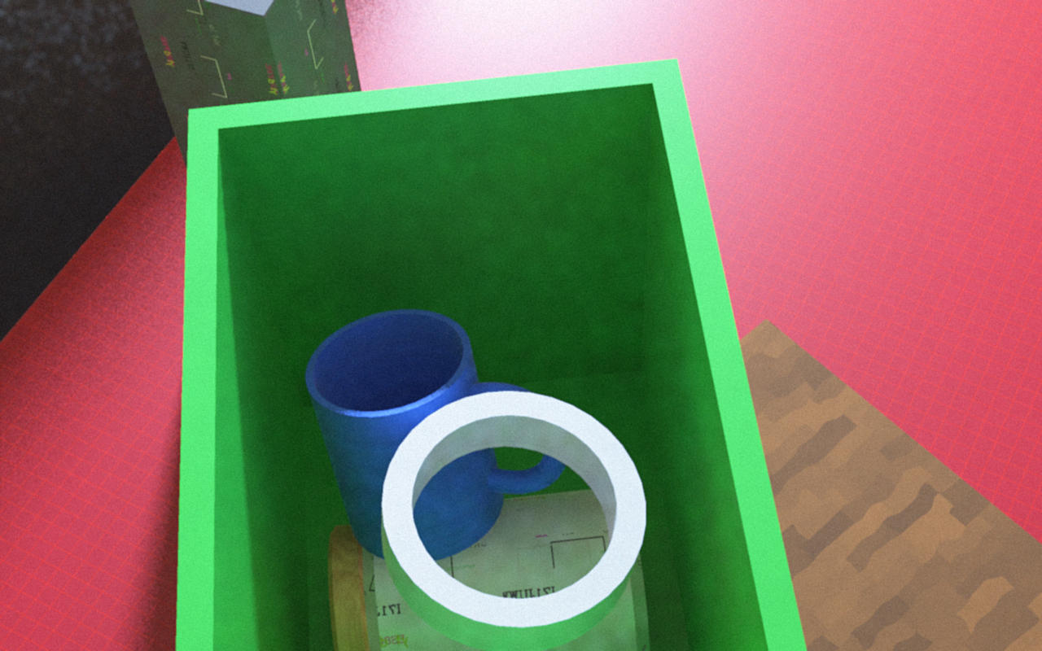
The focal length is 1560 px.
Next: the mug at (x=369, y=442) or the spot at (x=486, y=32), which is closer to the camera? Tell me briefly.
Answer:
The mug at (x=369, y=442) is the nearer one.
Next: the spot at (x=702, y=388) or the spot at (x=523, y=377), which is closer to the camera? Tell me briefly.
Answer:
The spot at (x=702, y=388) is the nearer one.
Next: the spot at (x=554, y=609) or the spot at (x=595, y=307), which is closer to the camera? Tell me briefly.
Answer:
The spot at (x=554, y=609) is the nearer one.
